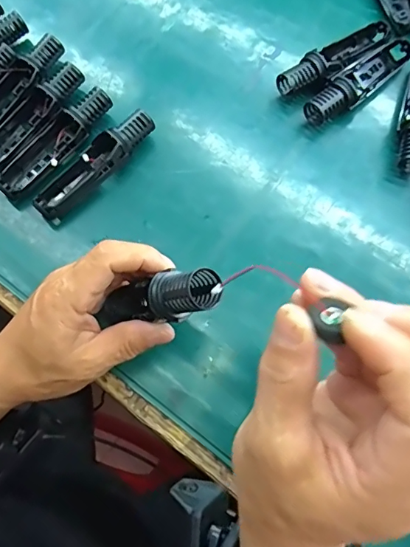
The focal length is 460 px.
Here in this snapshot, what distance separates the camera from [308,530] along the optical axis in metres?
0.21

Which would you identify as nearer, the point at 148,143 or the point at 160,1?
the point at 148,143

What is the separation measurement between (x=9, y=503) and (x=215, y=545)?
234mm

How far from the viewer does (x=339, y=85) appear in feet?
1.30

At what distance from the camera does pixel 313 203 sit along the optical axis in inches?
15.63

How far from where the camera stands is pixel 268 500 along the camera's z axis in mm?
214

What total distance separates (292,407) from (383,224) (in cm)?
24.4

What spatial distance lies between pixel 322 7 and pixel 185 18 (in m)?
0.14

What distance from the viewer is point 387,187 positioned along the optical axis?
1.341 feet

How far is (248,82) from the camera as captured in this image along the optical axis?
429 mm

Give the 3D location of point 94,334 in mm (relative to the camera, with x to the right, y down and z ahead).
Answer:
(-73, 39, 303)

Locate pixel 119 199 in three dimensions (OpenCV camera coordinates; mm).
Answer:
(-75, -65, 395)

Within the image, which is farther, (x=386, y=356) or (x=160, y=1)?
(x=160, y=1)

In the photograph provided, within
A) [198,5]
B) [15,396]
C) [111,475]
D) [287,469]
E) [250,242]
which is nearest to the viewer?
[287,469]

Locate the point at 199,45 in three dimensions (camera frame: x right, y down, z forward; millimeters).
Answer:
(-5, -226, 437)

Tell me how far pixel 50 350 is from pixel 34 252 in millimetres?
119

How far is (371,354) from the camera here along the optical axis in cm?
18.0

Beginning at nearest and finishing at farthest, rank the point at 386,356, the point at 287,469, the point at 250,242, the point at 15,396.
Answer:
the point at 386,356, the point at 287,469, the point at 15,396, the point at 250,242

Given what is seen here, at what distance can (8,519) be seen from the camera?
0.40 m

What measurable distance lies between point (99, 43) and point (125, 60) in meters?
0.03

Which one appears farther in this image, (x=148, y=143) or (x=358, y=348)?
(x=148, y=143)

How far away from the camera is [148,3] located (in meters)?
0.45

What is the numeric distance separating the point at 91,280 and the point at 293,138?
23.9 cm
